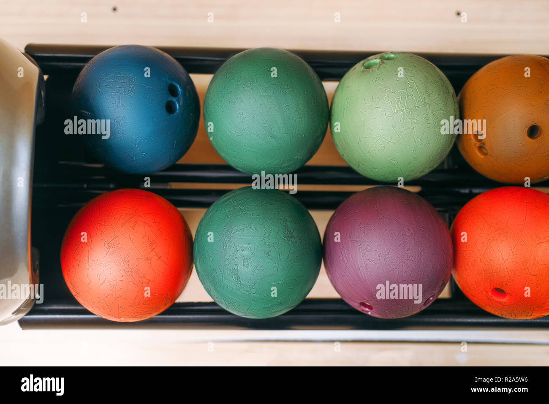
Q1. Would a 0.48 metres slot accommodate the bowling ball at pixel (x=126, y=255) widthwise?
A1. yes

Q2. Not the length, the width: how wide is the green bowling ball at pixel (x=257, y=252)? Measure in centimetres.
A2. It's about 21.0 centimetres across.

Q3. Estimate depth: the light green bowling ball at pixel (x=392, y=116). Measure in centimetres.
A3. Looks like 65.7 centimetres.

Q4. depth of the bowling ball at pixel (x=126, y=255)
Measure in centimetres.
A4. Around 68.3 centimetres.

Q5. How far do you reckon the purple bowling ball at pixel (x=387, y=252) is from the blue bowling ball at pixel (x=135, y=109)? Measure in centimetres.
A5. Just about 47.1 centimetres.

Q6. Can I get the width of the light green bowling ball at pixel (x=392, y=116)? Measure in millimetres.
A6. About 209 millimetres across.

